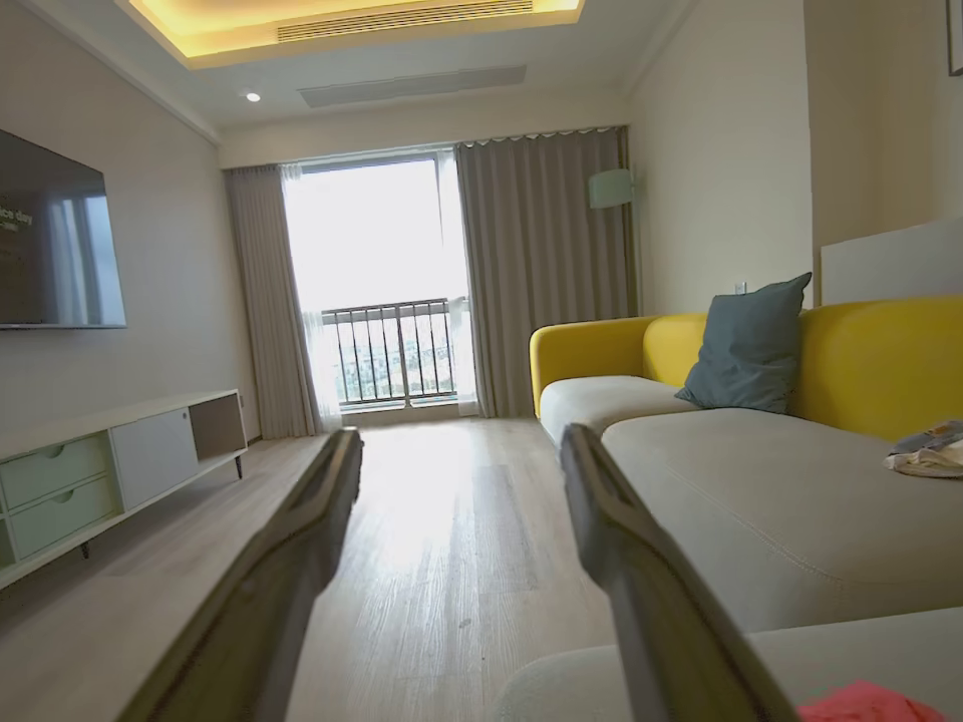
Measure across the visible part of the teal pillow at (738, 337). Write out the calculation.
Actual size ≈ 30.5 cm
Edges: (705, 333), (801, 346)
Size in pixels = sqrt((801 - 705)^2 + (346 - 333)^2) = 97 px
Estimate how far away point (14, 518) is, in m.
1.277
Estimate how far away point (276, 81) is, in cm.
282.6
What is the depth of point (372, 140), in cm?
324.9
